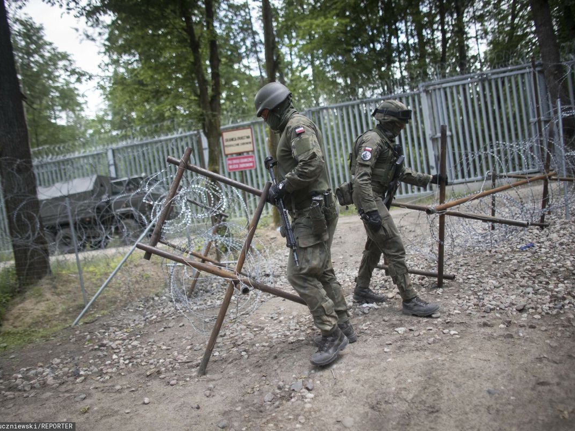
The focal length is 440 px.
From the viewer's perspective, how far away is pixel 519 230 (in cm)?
576

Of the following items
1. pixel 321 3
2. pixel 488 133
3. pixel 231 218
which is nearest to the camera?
pixel 231 218

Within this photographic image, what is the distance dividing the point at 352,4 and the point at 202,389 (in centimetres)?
1143

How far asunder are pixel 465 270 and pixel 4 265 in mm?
6279

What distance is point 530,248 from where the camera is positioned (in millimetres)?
5314

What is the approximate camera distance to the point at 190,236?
618 centimetres

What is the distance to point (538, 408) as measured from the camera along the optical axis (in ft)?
7.97

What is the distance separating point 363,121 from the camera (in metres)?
10.7

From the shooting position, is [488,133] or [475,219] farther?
[488,133]

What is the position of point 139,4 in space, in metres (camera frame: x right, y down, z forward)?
(-2.53, -3.61, 7.55)

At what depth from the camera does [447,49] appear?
14.4 meters

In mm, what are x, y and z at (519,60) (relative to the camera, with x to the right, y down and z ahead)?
(5228, -3490, 10109)

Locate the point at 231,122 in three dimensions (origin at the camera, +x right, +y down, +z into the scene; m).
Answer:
(-1.46, -2.42, 11.49)

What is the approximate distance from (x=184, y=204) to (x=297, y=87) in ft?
41.5

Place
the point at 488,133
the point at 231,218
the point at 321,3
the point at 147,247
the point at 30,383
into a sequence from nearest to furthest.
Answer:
1. the point at 147,247
2. the point at 30,383
3. the point at 231,218
4. the point at 488,133
5. the point at 321,3

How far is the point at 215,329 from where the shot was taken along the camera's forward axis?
3.47m

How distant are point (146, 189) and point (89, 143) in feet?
26.6

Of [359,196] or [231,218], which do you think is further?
[231,218]

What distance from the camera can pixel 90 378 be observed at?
394 centimetres

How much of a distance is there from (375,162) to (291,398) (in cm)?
216

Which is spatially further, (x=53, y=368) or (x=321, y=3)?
(x=321, y=3)

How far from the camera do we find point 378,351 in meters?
3.37

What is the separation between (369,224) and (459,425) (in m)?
1.80
